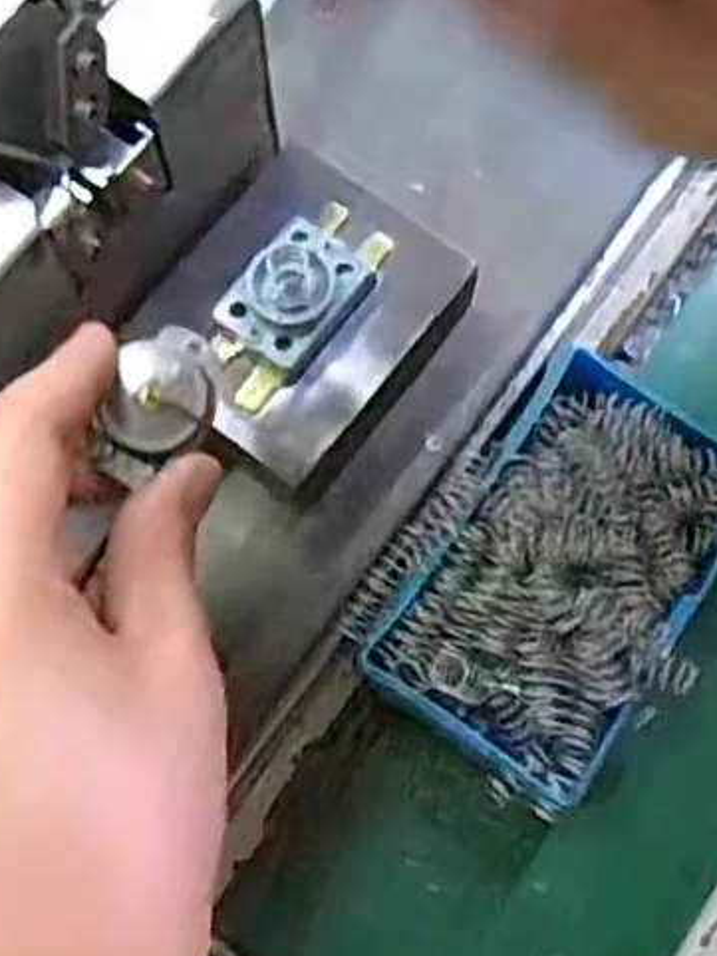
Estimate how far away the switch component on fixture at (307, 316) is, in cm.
30.3
